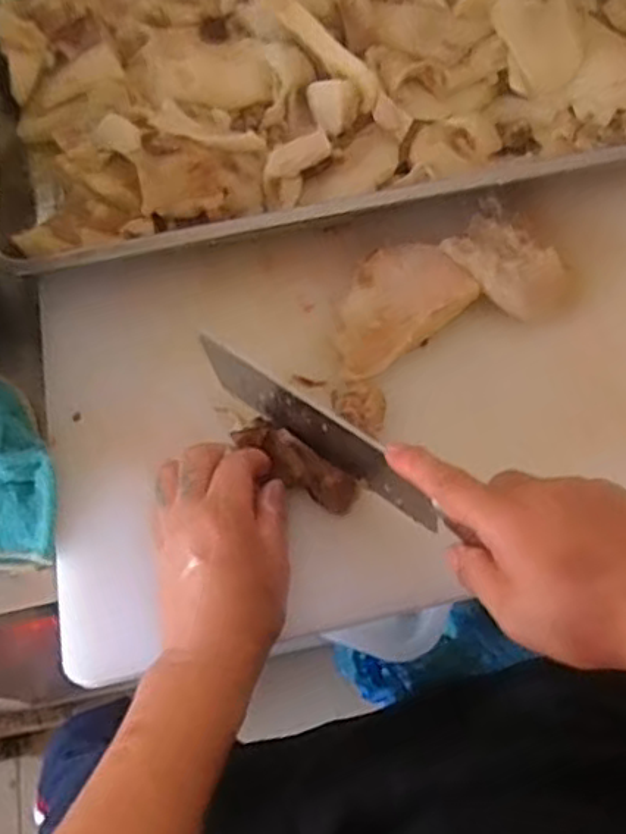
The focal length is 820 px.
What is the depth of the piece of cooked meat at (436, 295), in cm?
60.4
